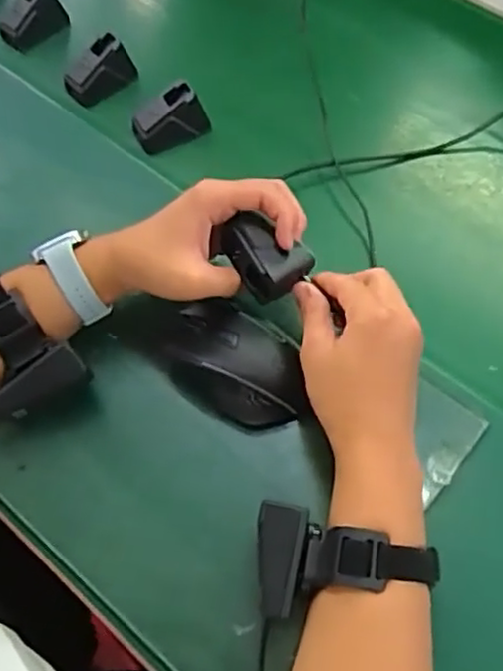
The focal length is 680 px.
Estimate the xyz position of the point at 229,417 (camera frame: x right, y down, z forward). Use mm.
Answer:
(-16, 62, 505)

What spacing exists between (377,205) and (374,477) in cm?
30.1

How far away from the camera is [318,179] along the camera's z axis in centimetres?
63.4

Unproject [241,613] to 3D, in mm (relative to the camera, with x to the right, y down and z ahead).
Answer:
(-7, 185, 443)

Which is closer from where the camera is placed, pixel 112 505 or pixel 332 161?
pixel 112 505

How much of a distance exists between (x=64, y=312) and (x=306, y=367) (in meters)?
0.19

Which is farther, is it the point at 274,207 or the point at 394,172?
the point at 394,172

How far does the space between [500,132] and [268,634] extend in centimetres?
49.4

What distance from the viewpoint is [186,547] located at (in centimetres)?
46.6

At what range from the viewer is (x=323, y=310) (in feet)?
1.57

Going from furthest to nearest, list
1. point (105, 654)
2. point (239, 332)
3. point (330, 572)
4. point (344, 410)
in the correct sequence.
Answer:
point (105, 654) > point (239, 332) > point (344, 410) > point (330, 572)

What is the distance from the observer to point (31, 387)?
1.603 feet

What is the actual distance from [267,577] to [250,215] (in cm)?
24.8

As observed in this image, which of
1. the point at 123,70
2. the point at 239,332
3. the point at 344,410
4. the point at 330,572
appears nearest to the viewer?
the point at 330,572

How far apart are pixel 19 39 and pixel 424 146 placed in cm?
44.5

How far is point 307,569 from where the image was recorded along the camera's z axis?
0.41 metres

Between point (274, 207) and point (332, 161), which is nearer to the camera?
point (274, 207)

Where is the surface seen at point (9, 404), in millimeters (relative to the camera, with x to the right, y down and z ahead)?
(-176, 50, 489)

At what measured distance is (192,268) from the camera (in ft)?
1.55

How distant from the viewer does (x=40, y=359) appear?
494 millimetres

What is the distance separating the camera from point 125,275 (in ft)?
1.61

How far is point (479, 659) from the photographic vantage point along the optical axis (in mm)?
447

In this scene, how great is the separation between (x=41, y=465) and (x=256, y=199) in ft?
0.82
